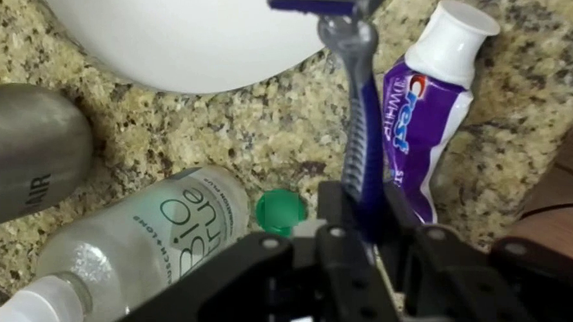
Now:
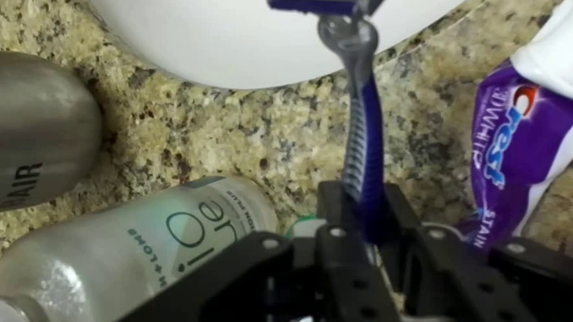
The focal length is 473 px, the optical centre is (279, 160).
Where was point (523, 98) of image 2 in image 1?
[417, 84]
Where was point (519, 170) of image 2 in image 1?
[421, 137]
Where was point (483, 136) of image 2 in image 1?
[390, 115]
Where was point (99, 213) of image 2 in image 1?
[107, 207]
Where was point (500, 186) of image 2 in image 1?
[406, 152]
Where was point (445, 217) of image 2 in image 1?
hidden
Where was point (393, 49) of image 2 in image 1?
[322, 52]
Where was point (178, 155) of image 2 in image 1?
[160, 153]
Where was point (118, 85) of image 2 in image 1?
[101, 100]
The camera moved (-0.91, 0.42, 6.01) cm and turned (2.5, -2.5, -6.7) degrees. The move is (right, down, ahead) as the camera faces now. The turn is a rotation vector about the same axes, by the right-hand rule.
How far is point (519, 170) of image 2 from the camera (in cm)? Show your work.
In image 1: (421, 137)
Lens distortion: small
Without the rotation = (421, 137) rotated by (-2.5, 2.5, 6.7) degrees = (444, 176)
Shift in x = 444 - 519 = -75 px
Pixels from centre = 444 - 279 = 165 px
Depth = (focal length * move right - pixels from centre * move ahead) / shift = (473 * (-0.91) - 165 * 6.01) / (-75) = (-430.43 - 991.65) / (-75) = -1422.08 / (-75) = 19.0 cm
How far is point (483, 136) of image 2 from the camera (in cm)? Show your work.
In image 1: (390, 115)
Lens distortion: small
Without the rotation = (390, 115) rotated by (-2.5, 2.5, 6.7) degrees = (415, 150)
Shift in x = 415 - 483 = -68 px
Pixels from centre = 415 - 279 = 136 px
Depth = (focal length * move right - pixels from centre * move ahead) / shift = (473 * (-0.91) - 136 * 6.01) / (-68) = (-430.43 - 817.36) / (-68) = -1247.79 / (-68) = 18.3 cm
